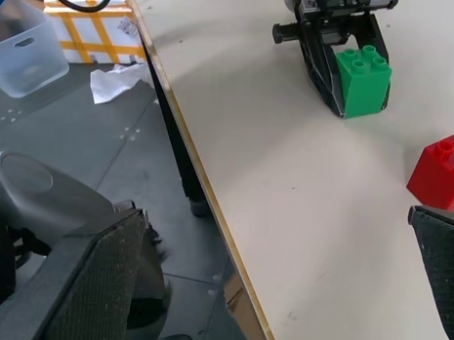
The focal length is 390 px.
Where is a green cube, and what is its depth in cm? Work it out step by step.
Position in the image: (364, 70)
Edges: (361, 48), (370, 113)
Size in pixels = sqrt((370 - 361)^2 + (113 - 48)^2) = 66 px
Actual size ≈ 4.7 cm
Distance from the camera = focal length * actual size / size in pixels = 390 * 4.7 / 66 = 27.8 cm
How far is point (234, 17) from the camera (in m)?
0.38
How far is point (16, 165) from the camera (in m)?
0.40
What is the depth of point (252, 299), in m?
0.20
